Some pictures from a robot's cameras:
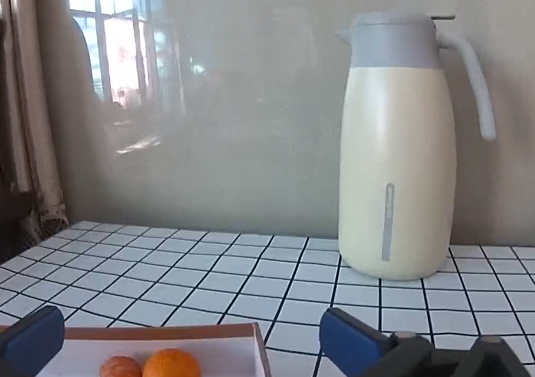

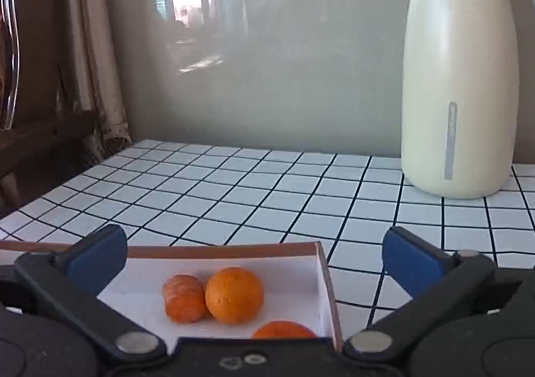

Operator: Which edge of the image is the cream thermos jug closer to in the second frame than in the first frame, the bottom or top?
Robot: top
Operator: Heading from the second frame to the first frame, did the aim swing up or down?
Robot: up
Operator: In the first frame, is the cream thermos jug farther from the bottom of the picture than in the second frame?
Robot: no
